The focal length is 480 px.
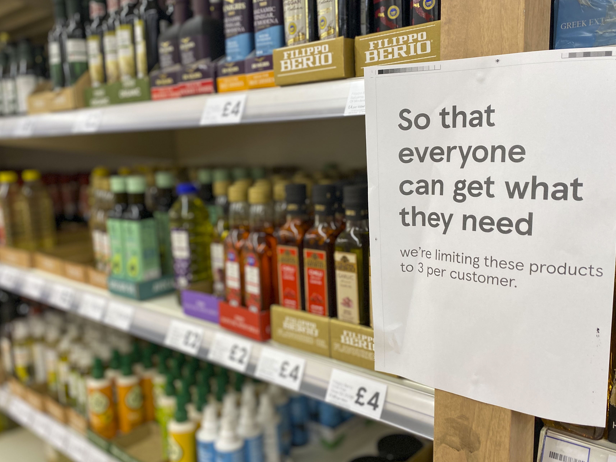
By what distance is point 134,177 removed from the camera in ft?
4.64

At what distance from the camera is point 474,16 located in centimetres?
57

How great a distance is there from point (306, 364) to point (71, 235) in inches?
60.7

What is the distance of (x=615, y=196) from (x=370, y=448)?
1230 millimetres

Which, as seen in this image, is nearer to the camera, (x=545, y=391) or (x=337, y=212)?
(x=545, y=391)

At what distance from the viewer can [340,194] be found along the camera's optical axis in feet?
3.41

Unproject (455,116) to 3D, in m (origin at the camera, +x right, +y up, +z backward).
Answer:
(0.17, 0.13, -0.56)

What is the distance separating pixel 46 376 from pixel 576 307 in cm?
206

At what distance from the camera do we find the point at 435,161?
581mm

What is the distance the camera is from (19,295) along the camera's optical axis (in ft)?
8.05

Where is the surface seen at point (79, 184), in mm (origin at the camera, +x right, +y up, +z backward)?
(-1114, 228, -2335)

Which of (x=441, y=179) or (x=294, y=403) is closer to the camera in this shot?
(x=441, y=179)

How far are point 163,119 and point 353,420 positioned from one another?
109cm

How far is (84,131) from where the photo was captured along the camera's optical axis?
133 centimetres

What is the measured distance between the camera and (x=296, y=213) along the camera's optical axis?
1027 millimetres

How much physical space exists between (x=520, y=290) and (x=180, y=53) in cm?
103

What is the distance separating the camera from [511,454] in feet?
1.92

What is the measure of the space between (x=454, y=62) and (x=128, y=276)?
3.81ft

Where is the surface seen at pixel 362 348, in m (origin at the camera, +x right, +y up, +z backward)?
(0.10, -0.22, -0.88)

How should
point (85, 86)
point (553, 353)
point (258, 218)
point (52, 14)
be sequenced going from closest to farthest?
point (553, 353)
point (258, 218)
point (85, 86)
point (52, 14)

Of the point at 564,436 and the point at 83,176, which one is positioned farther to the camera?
the point at 83,176

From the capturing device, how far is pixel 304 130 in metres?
1.72

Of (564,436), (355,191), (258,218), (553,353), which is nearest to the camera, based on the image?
(553,353)
